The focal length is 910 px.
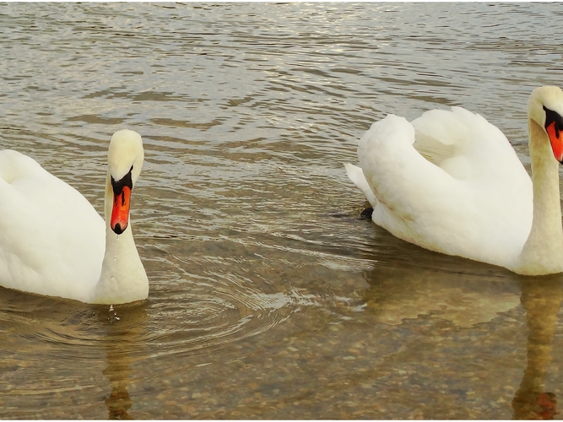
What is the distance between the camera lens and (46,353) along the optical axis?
5.50m

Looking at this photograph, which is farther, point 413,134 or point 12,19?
point 12,19

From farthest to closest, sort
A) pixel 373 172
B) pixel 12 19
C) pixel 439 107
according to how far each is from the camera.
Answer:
pixel 12 19
pixel 439 107
pixel 373 172

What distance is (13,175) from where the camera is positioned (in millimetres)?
7118

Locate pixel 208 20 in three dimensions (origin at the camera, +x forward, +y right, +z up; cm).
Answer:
(1629, -130, 340)

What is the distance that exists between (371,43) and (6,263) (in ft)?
31.5

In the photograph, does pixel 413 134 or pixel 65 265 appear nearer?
pixel 65 265

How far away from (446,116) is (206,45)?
7110mm

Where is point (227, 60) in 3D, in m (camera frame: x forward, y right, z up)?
(13.47, -0.80, 2.22)

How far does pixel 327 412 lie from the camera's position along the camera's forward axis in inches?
195

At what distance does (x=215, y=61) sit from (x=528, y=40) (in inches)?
203

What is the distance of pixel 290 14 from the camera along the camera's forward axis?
674 inches

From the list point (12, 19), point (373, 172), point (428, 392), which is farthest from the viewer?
point (12, 19)

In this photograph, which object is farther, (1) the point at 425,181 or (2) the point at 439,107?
(2) the point at 439,107

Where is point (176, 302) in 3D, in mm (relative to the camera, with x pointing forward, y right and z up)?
(6255, -718, -628)

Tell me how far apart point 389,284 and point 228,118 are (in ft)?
14.9

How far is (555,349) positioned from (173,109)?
651 cm

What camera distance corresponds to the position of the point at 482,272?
6911mm

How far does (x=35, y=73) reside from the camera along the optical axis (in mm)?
12466

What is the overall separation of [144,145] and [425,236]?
377 cm

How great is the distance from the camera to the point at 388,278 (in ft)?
22.6

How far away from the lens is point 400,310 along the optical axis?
6.31 metres

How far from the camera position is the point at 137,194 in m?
8.34
